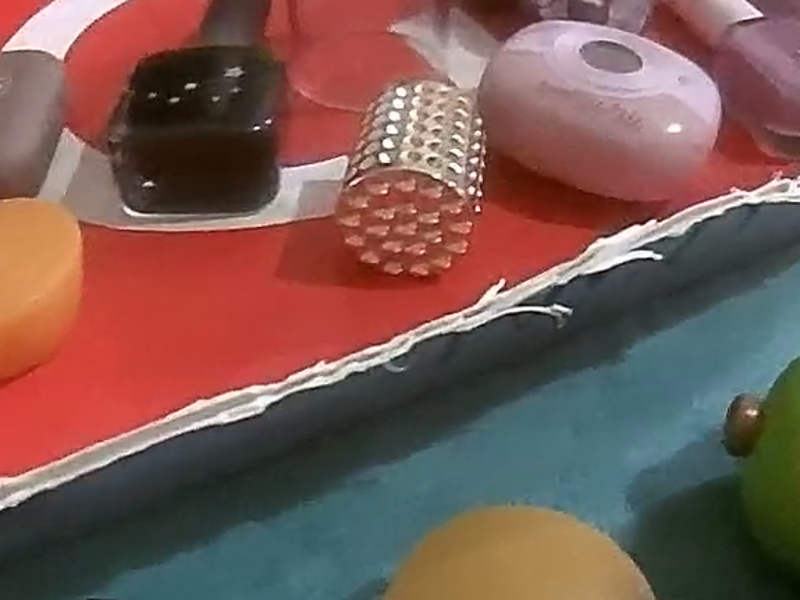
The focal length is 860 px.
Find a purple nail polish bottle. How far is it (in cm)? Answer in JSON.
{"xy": [793, 67], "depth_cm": 17.8}
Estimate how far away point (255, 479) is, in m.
0.134
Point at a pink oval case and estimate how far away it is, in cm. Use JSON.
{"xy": [601, 105], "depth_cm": 15.7}
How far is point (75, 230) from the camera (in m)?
0.139
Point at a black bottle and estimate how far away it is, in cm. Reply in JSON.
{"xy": [198, 124], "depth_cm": 15.4}
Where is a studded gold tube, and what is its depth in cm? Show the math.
Position in the image: (409, 173)
Edges: (348, 159), (481, 194)
Size in the image = √((481 − 348)² + (194 − 159)²) = 138 px
True size ≈ 2.4 cm
Distance = focal length × true size ÷ size in the image = 860 × 2.4 ÷ 138 = 15.0 cm
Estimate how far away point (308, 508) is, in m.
0.132
